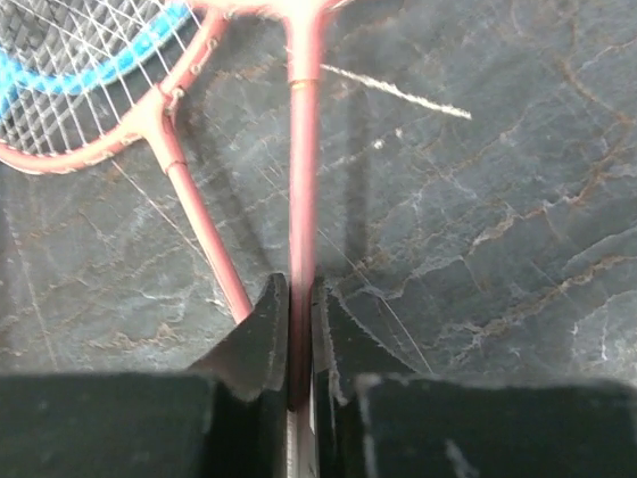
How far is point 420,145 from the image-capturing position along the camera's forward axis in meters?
0.146

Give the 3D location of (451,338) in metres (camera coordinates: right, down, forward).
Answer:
(0.037, 0.028, 0.139)

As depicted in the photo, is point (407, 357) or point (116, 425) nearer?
point (116, 425)

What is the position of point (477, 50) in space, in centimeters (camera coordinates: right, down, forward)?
(4.6, -5.4, 14.1)

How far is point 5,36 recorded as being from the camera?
9.39 inches

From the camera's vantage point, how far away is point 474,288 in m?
0.137

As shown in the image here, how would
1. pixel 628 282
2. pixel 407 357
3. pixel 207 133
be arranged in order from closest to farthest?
pixel 628 282 < pixel 407 357 < pixel 207 133

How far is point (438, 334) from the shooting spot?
0.461ft

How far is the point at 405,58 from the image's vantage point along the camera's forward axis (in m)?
0.150

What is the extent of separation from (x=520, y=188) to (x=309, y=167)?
5.7 cm

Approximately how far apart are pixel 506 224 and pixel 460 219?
13 millimetres

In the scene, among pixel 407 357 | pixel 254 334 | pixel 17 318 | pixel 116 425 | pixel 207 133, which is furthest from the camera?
pixel 17 318

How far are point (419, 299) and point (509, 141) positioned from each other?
0.051 meters

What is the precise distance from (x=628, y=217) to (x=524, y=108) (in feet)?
0.126

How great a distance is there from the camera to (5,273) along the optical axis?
0.758ft

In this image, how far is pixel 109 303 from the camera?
0.199 meters

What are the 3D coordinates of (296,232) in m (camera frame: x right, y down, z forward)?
(-0.006, -0.002, 0.132)

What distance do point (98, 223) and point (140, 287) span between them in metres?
0.037

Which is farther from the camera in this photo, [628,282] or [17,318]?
[17,318]

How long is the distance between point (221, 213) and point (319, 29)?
0.240 ft

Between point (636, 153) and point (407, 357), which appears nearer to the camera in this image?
point (636, 153)

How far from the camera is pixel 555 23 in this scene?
0.433 feet

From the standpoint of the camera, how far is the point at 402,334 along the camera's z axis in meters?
0.145
